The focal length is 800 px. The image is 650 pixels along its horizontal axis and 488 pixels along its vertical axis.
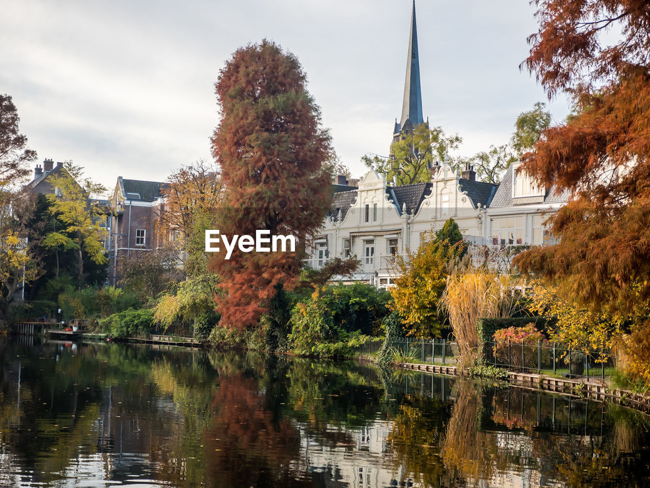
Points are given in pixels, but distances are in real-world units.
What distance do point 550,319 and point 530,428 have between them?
488 inches

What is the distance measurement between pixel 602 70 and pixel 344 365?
24741mm

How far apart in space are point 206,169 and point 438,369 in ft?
90.5

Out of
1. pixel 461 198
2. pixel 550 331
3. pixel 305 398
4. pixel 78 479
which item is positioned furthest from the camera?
pixel 461 198

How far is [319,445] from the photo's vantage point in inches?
565

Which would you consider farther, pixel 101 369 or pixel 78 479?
pixel 101 369

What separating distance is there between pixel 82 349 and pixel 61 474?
1272 inches

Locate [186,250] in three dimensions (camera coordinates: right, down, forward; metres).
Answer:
(-8.68, 0.39, 50.01)

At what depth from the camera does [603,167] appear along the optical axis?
11.8 metres

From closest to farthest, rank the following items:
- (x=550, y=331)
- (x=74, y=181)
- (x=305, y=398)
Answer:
1. (x=305, y=398)
2. (x=550, y=331)
3. (x=74, y=181)

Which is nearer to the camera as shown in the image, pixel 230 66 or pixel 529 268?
pixel 529 268

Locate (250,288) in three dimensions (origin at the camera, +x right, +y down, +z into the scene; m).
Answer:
(-3.93, 2.33, 42.05)

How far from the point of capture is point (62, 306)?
5815 cm

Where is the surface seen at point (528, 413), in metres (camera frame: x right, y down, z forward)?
(4.99, 4.16, 19.89)

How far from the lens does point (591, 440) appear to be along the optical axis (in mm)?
15754

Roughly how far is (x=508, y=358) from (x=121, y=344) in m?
28.7

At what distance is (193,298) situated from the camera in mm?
46887

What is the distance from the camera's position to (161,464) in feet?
40.1

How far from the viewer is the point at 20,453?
12.6m

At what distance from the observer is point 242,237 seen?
139 ft

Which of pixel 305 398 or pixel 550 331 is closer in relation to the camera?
pixel 305 398

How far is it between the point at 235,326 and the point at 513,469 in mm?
31742

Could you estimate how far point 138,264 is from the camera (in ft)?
184
